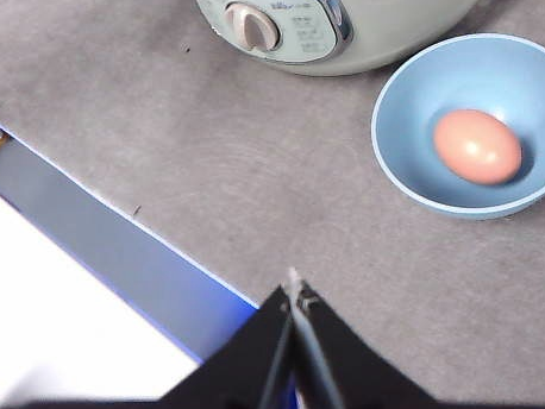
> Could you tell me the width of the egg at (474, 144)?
approx. 5.6 centimeters
